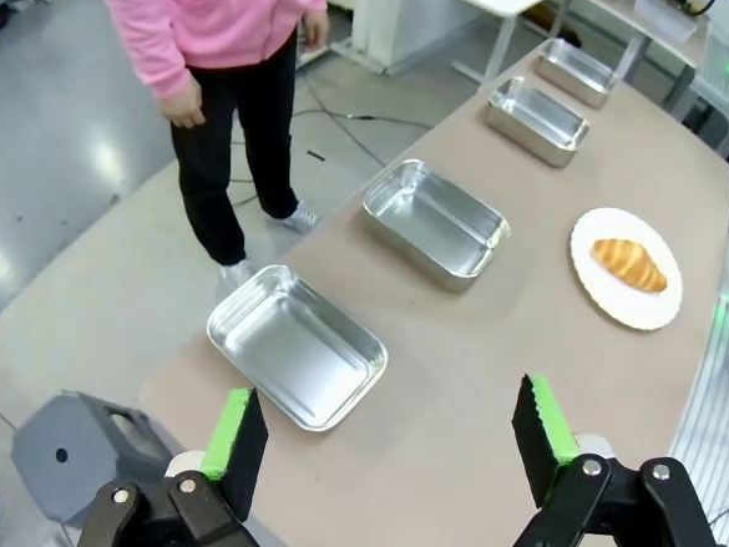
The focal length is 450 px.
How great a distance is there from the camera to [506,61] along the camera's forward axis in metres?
2.49

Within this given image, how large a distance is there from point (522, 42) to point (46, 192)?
115.84 inches

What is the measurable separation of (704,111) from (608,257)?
7.933ft

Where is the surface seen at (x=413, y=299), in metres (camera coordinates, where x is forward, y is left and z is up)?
(0.587, -0.063, -0.034)

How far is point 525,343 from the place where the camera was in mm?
571

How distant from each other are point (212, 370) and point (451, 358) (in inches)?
11.53

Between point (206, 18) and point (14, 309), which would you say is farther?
point (14, 309)

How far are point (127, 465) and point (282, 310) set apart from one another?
64.6 cm

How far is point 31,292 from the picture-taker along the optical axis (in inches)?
57.63

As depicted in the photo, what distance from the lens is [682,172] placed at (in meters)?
0.80

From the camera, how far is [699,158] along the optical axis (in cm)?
84.6

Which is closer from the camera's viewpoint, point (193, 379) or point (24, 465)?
point (193, 379)

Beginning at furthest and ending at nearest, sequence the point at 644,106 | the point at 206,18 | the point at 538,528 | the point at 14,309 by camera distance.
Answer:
1. the point at 14,309
2. the point at 644,106
3. the point at 206,18
4. the point at 538,528

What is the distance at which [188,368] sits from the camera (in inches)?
19.97

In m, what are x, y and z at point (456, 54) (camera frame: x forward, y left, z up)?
(2.447, -0.555, 1.307)

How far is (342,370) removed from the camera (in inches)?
20.55

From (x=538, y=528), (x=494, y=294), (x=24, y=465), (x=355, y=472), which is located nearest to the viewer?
(x=538, y=528)

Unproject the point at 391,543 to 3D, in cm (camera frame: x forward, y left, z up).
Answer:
(43.3, -3.1, -29.5)

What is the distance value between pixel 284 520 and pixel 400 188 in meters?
0.47

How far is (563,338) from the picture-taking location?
580 mm

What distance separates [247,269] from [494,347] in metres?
1.20

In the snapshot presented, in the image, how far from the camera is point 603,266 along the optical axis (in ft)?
2.08
